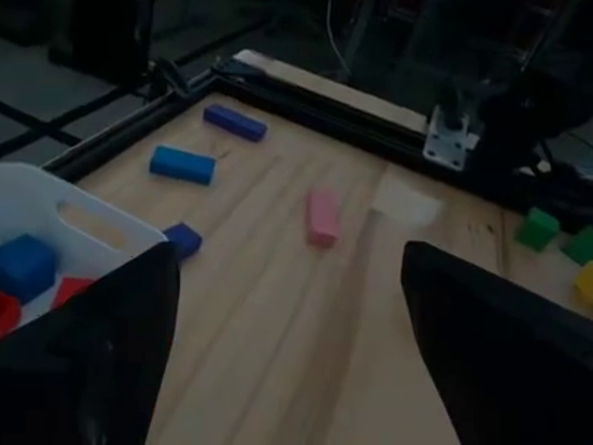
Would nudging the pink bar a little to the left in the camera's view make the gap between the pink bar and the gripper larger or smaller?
Smaller
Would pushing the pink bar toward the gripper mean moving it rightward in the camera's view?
No
